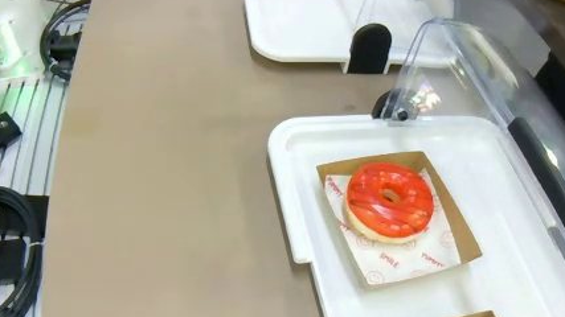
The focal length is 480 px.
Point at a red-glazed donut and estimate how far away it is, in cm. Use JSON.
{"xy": [389, 202], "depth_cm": 47.1}
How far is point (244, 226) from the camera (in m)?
0.463
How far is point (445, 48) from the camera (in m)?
0.444
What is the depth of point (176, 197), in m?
0.465
